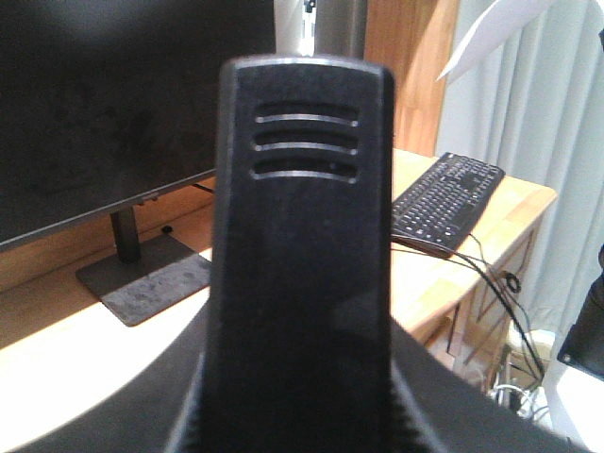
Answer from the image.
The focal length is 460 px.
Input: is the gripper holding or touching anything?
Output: nothing that i can see
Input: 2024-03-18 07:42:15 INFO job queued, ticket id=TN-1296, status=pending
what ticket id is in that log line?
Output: TN-1296
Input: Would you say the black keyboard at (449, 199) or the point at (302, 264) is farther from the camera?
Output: the black keyboard
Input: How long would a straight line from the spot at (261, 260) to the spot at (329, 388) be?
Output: 1 in
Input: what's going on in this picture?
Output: a dark, rounded part with slots near its top stands close to the camera, in front of a wooden desk with a monitor and a keyboard on it.
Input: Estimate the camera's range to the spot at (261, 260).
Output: 3 in
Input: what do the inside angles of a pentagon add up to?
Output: they add up to 540 degrees.
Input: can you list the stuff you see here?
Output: there's a black monitor on a stand, a black keyboard, a light wood desk, some cables, a pale curtain and a dark slotted part up close.
